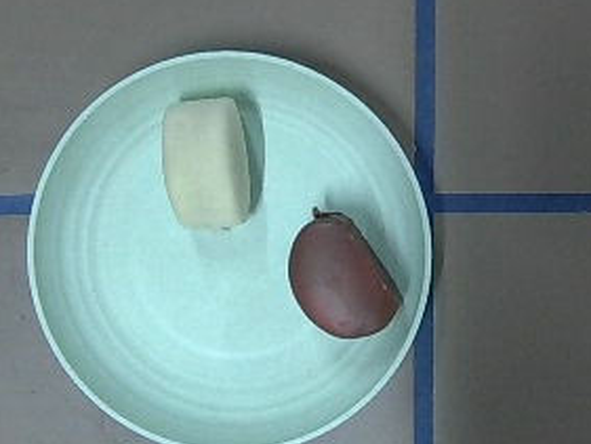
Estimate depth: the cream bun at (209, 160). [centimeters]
47.8 cm
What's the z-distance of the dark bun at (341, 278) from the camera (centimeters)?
46.0 cm
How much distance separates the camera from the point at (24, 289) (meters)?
0.525 m
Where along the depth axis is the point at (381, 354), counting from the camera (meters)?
0.488 m
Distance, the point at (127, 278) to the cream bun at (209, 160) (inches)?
3.2 in
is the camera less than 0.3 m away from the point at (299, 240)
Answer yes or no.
no
